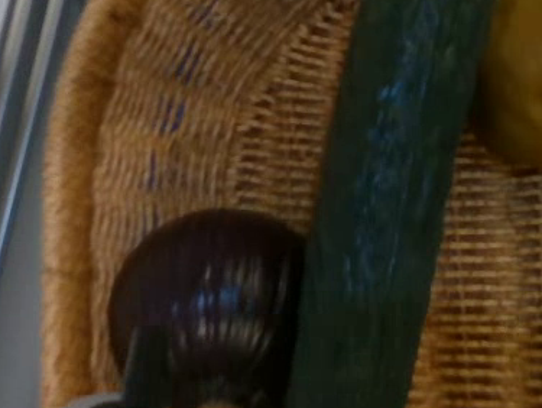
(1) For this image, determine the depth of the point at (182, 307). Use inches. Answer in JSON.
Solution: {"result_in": 11.0}
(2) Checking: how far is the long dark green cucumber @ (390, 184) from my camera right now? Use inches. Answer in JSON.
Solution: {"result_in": 10.3}
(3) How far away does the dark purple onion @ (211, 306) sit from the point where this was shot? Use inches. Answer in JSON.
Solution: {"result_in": 11.0}
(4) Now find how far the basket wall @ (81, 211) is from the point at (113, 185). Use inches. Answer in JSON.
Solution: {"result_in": 0.8}
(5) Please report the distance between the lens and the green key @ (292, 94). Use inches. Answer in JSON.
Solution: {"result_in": null}
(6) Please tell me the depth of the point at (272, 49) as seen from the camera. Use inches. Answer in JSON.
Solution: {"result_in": 14.2}
